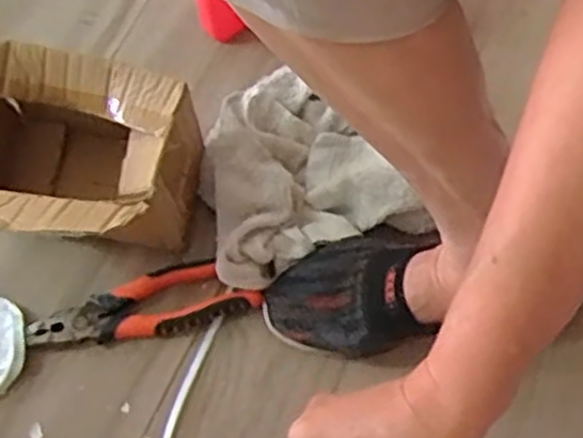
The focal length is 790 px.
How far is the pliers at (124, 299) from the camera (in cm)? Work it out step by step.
Opposite edges: (26, 342), (262, 295)
Physical span across the line of sight ≈ 19.3 cm
Span in pixels = √((262 − 26)² + (342 − 295)²) = 241 px
Depth = focal length × physical span ÷ span in pixels = 790 × 19.3 ÷ 241 = 63.3 cm
